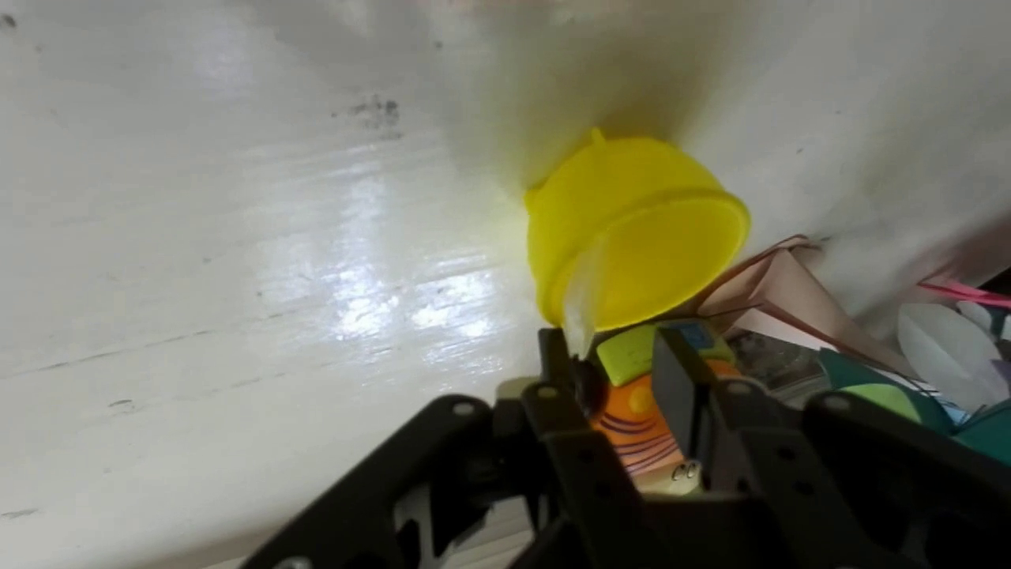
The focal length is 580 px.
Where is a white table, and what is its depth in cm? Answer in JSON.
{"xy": [237, 181], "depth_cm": 12.7}
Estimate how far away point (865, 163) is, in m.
0.208
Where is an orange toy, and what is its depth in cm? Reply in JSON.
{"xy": [636, 402], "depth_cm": 24.9}
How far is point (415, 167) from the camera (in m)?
0.140
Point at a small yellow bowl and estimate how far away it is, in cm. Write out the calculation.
Location: (601, 186)
Endpoints: (539, 312), (697, 162)
Apparent span = √((697 − 539)² + (312 − 162)²) = 218 px
Real span ≈ 5.2 cm
Distance from the camera = focal length × real span ÷ apparent span = 580 × 5.2 ÷ 218 = 13.8 cm
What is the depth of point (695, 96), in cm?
14.9
